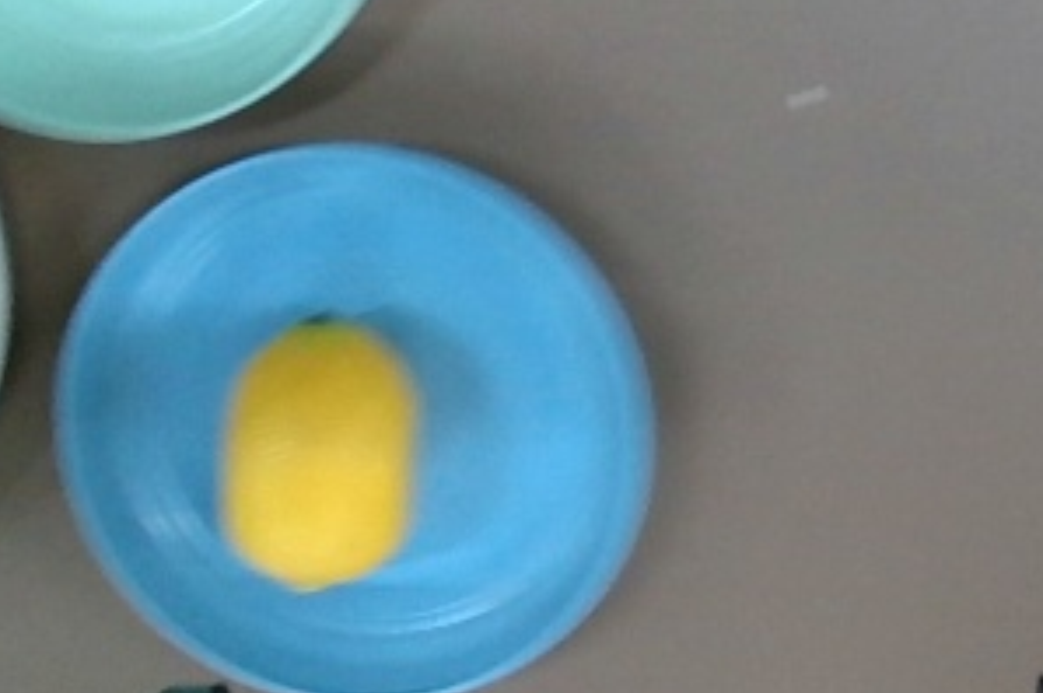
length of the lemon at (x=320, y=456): 85 millimeters
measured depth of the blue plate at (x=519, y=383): 468 millimeters
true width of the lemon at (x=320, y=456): 59 millimeters
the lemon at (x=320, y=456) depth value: 419 millimeters
